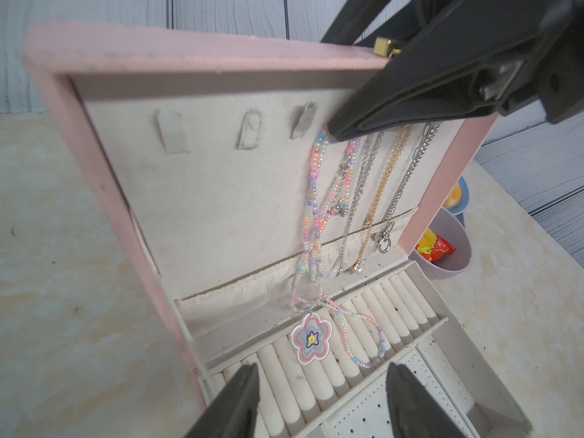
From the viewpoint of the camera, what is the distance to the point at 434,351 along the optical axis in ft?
0.810

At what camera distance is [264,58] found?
0.081m

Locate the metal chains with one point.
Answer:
[383,185]

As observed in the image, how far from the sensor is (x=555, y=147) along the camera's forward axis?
49.3 centimetres

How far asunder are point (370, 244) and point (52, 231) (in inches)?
12.60

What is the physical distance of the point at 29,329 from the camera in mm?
223

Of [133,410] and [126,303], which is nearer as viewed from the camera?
[133,410]

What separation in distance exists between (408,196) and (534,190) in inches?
22.99

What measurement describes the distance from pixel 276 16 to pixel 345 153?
401 millimetres

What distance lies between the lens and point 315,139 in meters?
0.120

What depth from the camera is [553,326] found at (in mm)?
353

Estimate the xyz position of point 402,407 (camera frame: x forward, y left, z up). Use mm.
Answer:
(71, -35, -55)

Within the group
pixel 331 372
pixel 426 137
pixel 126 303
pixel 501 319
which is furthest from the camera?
pixel 501 319

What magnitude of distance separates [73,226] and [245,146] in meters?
0.275

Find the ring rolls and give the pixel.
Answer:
(386,303)

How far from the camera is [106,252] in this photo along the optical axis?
0.272 meters

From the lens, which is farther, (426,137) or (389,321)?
(389,321)

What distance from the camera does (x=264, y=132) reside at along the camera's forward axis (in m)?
0.104

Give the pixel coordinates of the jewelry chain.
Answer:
(313, 234)

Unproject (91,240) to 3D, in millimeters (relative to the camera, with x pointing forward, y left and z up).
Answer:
(276, 206, -22)
